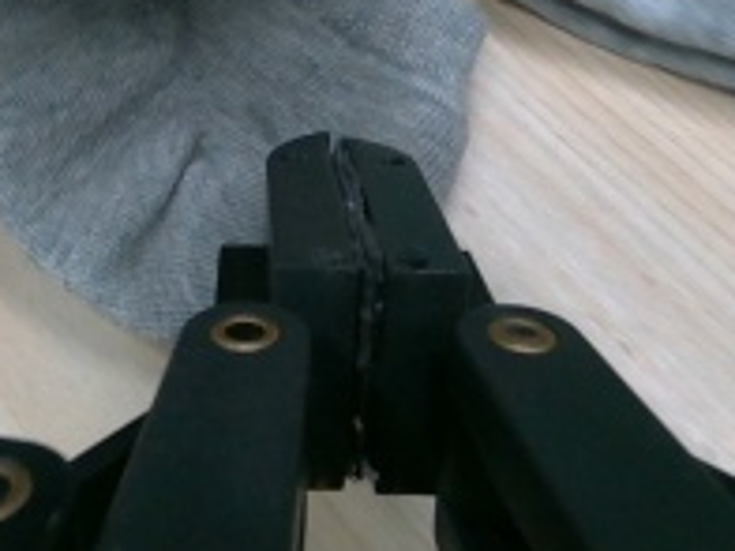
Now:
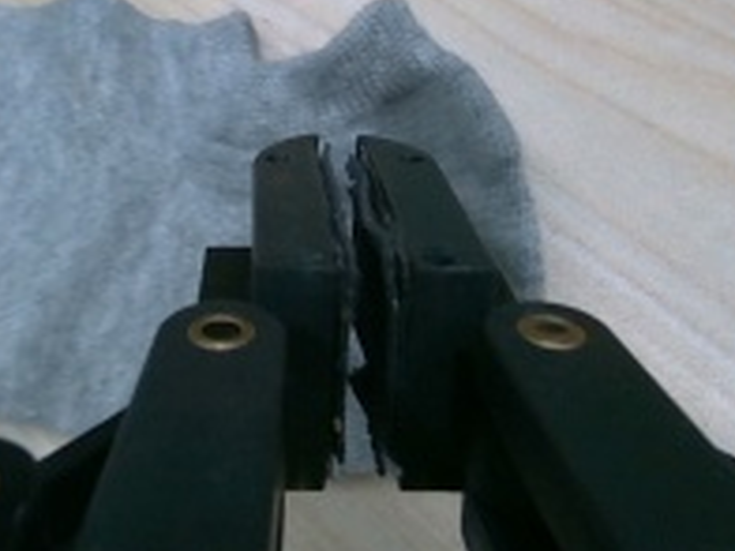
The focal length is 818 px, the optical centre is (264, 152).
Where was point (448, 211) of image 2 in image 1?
on the gripper
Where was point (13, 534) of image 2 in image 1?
on the gripper
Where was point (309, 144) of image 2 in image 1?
on the gripper
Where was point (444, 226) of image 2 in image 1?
on the gripper
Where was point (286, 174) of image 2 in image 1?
on the gripper
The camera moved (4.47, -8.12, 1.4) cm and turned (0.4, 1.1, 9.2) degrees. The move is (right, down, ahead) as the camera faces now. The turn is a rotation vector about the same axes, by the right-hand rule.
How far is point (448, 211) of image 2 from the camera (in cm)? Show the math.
Same point in image 1: it moves with the camera, so can't triangulate
Depth by eye ≈ 8.2 cm
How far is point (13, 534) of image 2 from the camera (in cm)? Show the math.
Same point in image 1: it moves with the camera, so can't triangulate
Depth by eye ≈ 5.3 cm
